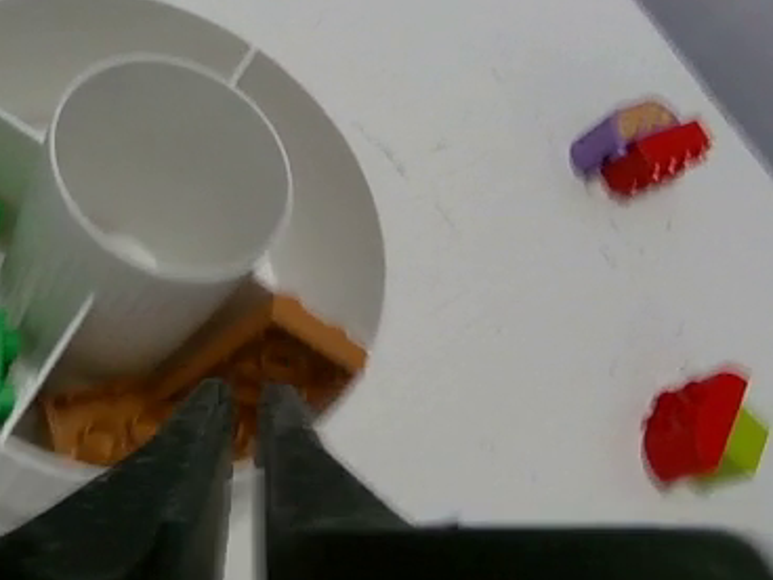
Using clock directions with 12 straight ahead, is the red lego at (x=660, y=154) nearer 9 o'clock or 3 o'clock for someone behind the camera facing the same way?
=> 3 o'clock
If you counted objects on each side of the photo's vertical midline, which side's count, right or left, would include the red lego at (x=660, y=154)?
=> right
